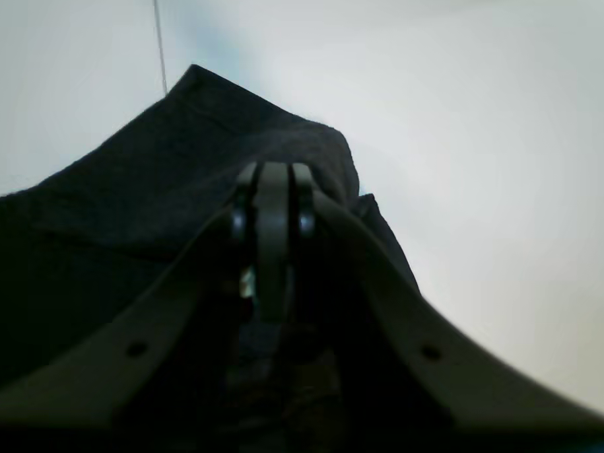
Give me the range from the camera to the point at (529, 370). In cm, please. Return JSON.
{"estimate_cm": 20.8}

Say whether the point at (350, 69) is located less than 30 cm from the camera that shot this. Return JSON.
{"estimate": true}

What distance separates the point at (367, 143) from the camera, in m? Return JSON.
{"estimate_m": 0.222}

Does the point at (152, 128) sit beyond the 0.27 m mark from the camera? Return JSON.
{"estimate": false}

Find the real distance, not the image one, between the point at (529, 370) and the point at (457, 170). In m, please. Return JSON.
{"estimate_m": 0.119}

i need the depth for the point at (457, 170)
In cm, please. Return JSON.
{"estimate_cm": 21.8}

